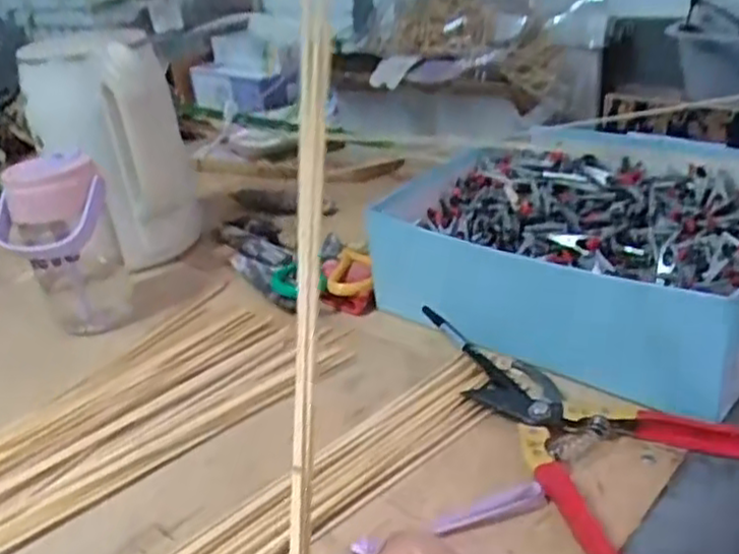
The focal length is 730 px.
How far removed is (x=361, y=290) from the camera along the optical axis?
2.160 ft

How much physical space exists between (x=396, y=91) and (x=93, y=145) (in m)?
0.409

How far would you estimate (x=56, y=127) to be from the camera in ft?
2.403

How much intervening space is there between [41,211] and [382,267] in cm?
29.5

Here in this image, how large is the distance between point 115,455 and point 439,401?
0.236 metres

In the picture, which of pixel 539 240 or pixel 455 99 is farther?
pixel 455 99

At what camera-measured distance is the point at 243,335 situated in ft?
2.005

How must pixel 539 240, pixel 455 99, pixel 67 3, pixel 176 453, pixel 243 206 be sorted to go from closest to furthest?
pixel 176 453, pixel 539 240, pixel 243 206, pixel 455 99, pixel 67 3

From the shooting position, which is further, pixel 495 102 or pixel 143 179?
pixel 495 102

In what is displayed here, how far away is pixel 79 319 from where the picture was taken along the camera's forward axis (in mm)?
678

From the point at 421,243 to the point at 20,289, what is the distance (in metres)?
0.510

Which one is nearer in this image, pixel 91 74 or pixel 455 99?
pixel 91 74

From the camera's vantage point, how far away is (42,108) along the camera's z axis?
73.0cm

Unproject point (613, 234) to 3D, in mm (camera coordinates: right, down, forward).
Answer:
(219, -38, 655)

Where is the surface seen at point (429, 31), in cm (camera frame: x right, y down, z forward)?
(7.7, -31.7, 93.8)

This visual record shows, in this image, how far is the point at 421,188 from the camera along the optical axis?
2.342ft

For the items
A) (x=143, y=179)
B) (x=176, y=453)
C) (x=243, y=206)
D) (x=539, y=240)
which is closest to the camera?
(x=176, y=453)

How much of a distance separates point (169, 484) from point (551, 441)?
257 mm

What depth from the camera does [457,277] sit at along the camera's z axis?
0.580 meters

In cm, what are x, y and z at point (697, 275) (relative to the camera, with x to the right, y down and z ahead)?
(26.4, -0.1, 58.7)

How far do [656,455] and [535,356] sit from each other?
154mm

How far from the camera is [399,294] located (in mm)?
631

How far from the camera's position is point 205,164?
1033 millimetres
